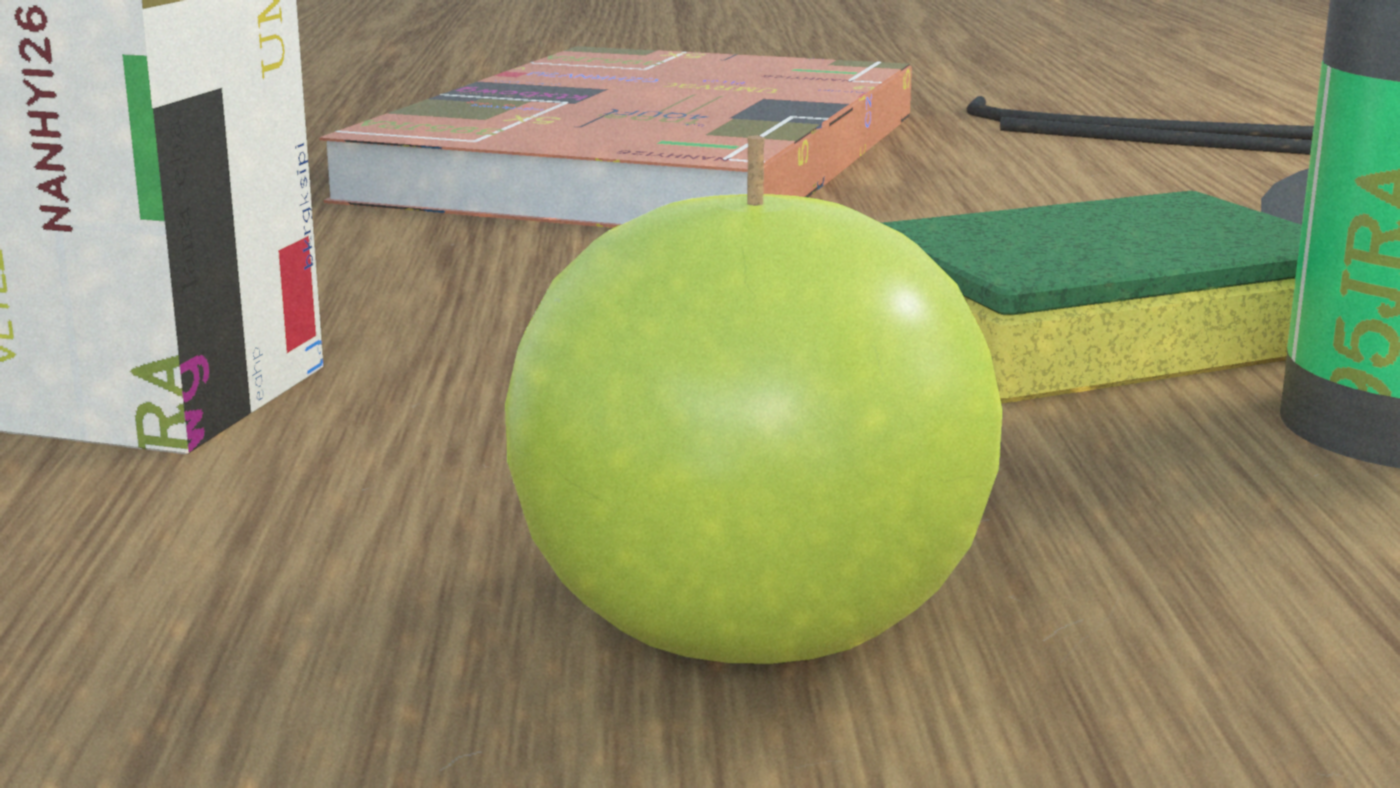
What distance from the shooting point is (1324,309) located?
358mm

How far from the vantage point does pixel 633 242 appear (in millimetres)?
257

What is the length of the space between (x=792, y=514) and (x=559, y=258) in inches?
11.06

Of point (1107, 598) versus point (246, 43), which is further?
point (246, 43)

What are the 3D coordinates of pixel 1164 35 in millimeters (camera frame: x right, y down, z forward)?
(256, -198, 956)

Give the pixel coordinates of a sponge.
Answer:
(1118, 288)

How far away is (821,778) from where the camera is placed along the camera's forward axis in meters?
0.244

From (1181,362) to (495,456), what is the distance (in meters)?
0.163

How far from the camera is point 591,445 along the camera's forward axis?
0.244 metres

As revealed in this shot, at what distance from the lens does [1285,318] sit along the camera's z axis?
16.26 inches

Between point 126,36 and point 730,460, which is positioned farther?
point 126,36

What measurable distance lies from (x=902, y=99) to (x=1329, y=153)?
1.196ft

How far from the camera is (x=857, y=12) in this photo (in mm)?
1048

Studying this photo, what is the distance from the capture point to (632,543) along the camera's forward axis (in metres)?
0.244

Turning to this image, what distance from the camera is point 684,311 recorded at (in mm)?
242

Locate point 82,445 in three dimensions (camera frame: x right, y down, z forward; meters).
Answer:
(-0.130, 0.011, 0.365)

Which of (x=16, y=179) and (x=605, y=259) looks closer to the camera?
(x=605, y=259)

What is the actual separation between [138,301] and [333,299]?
0.119m
